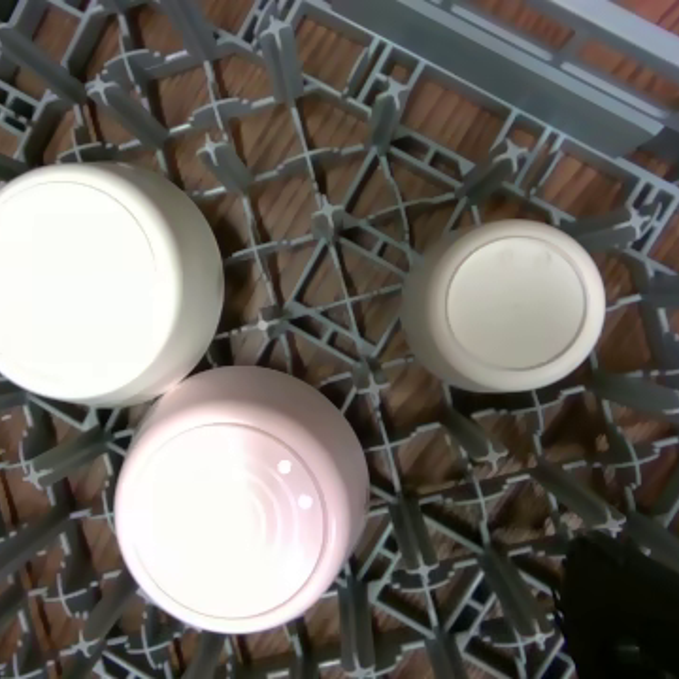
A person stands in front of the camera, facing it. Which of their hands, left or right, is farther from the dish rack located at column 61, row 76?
left

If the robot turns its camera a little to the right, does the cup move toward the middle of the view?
no

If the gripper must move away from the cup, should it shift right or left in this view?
right

